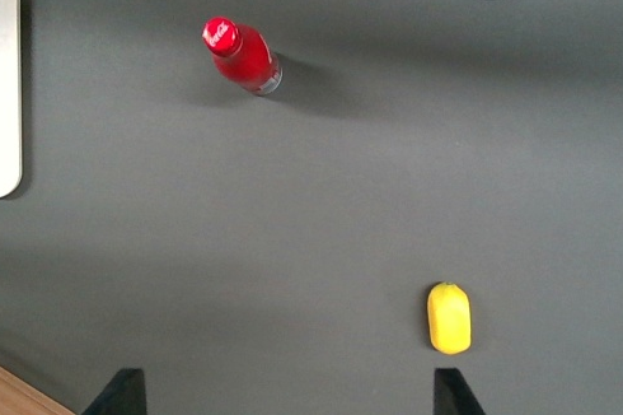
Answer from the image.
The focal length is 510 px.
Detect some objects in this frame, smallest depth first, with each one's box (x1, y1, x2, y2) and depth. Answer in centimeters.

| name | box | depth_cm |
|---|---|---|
| red bottle | [202, 17, 282, 95] | 40.7 |
| yellow plastic object | [427, 283, 472, 355] | 55.1 |

